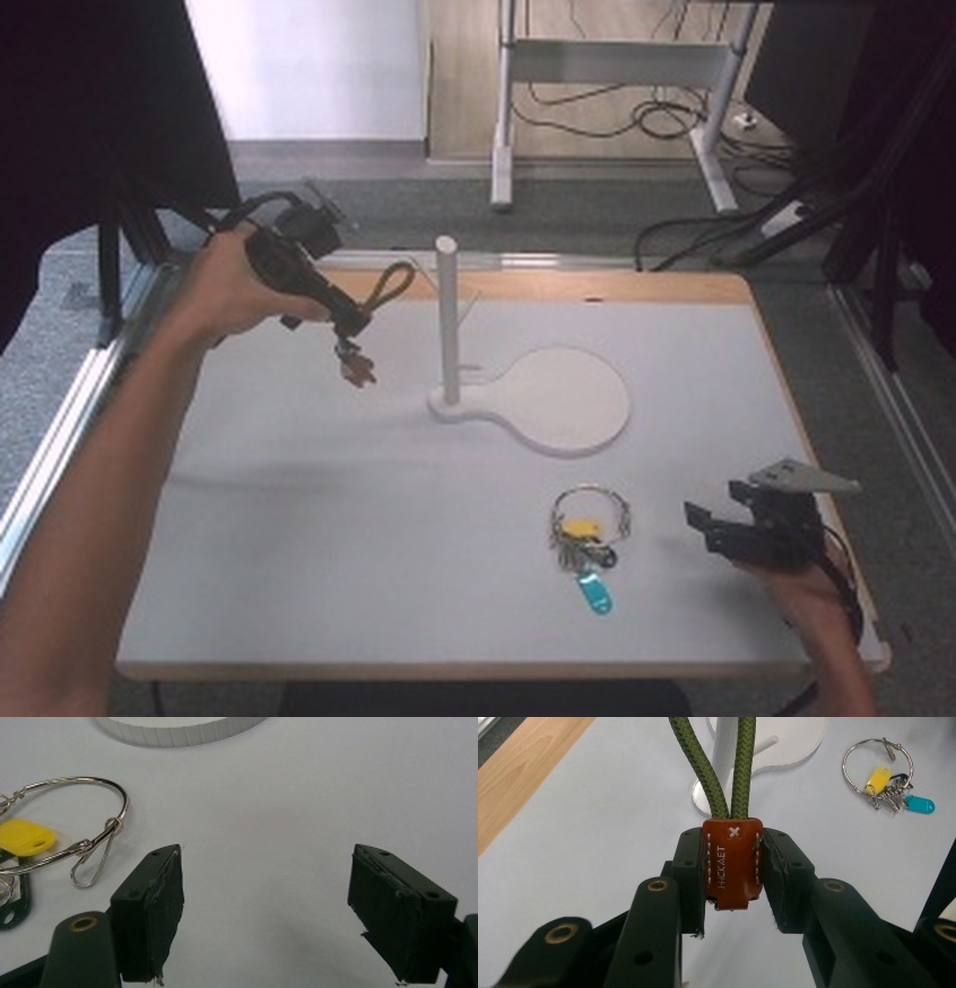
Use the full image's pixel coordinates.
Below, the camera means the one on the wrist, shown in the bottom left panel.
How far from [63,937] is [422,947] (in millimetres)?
81

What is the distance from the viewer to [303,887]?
0.476 ft

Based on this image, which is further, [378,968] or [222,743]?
[222,743]

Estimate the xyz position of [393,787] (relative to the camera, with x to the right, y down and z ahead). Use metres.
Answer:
(0.096, -0.041, 0.177)

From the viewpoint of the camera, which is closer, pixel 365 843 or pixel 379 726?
pixel 365 843

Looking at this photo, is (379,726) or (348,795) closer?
(348,795)

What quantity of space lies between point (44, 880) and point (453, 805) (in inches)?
9.18

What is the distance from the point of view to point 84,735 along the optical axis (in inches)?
8.69

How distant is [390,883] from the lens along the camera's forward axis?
0.246ft

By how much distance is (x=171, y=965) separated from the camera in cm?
12.8

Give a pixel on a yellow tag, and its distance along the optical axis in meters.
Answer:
[22,839], 0.159 meters

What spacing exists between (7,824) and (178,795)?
3.89 inches

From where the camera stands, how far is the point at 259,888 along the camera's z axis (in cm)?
14.6

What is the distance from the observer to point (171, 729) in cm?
19.8

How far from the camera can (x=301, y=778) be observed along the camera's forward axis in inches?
7.27

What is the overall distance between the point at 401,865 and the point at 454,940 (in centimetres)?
2.2

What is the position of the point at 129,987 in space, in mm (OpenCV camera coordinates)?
(-45, 55, 120)

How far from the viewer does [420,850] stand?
0.153 m
